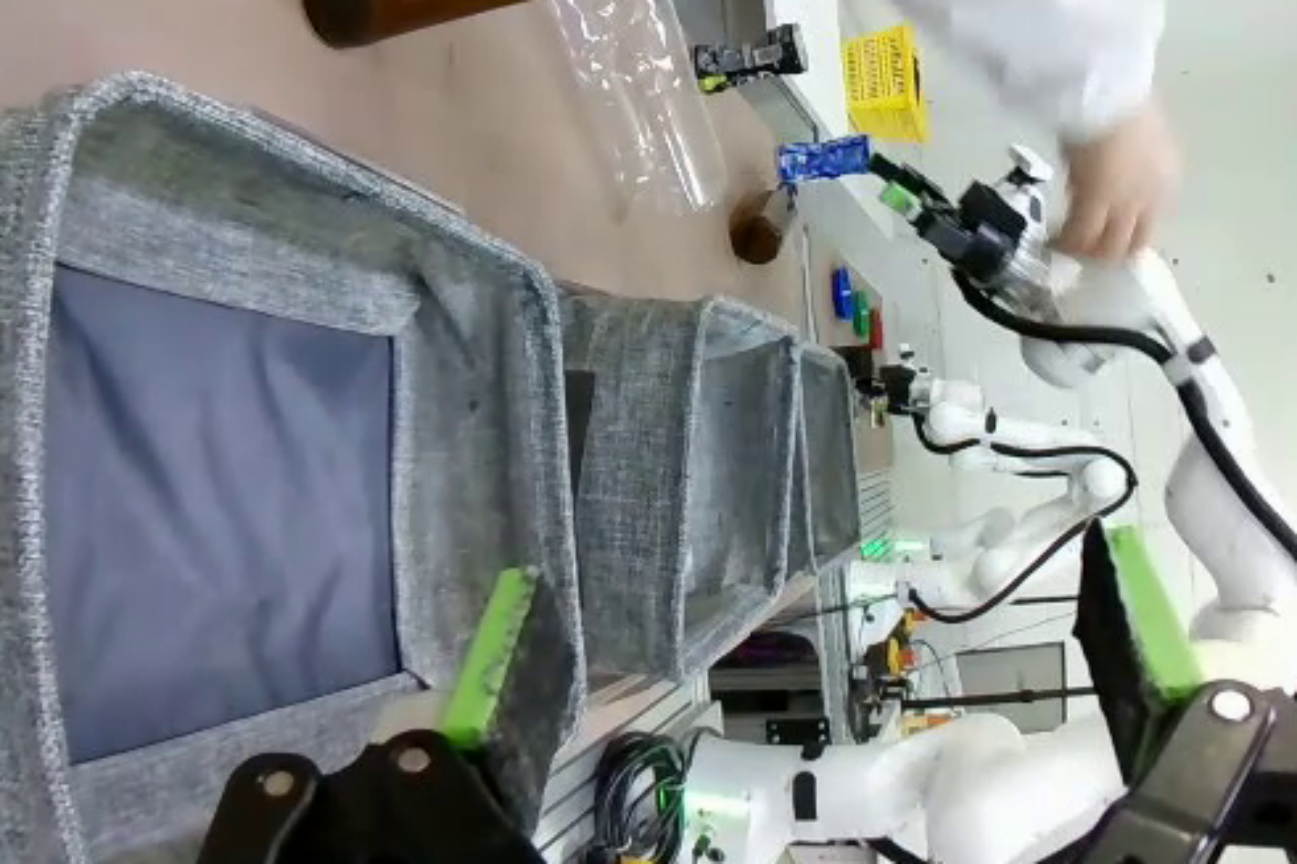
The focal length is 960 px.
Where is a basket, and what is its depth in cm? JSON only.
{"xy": [878, 62], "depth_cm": 234.5}
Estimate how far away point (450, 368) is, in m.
0.440
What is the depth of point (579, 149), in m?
0.654
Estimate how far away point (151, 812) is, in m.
0.238
